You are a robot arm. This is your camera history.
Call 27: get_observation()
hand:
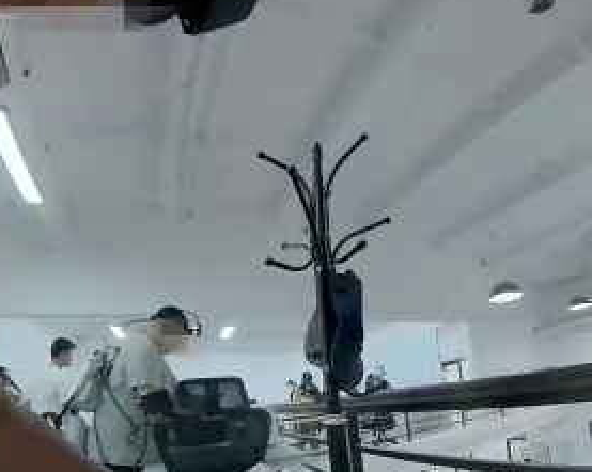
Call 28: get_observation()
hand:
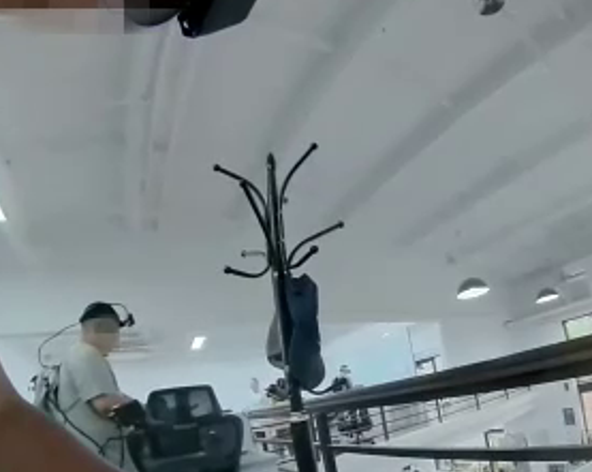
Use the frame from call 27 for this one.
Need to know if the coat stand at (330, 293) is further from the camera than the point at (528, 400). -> Yes
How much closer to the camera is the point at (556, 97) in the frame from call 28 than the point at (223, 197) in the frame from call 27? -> 1.74m
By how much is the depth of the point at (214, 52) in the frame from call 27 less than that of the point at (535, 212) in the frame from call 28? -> 2.30m
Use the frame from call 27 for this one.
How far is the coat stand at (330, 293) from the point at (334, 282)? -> 0.03m
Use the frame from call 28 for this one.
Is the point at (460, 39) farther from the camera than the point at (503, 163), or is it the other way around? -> The point at (503, 163)
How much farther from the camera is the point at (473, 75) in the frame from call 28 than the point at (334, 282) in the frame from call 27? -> 2.46m
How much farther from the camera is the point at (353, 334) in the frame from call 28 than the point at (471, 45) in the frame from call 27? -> 3.30m
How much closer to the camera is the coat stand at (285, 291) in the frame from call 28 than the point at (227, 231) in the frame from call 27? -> 4.48m
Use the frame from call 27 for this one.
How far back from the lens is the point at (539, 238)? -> 5.21m
